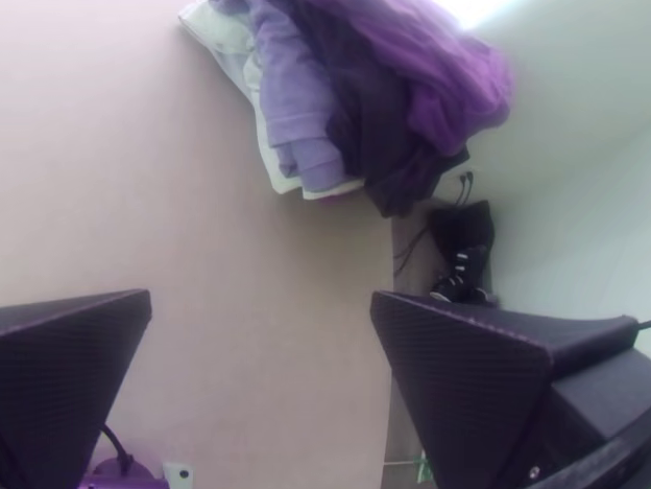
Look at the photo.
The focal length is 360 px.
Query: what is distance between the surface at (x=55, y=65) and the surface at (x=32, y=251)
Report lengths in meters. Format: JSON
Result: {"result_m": 0.202}
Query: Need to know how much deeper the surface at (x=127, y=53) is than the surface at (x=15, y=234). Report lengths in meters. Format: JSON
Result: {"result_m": 0.088}
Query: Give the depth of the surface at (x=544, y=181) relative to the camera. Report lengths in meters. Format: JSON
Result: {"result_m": 1.341}
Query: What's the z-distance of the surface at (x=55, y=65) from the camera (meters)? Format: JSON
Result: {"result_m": 0.258}
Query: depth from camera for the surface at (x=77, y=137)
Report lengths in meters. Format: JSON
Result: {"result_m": 0.261}
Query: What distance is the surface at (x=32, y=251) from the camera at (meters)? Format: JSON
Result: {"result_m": 0.223}
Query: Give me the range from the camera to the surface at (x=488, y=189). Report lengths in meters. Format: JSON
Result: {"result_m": 1.491}
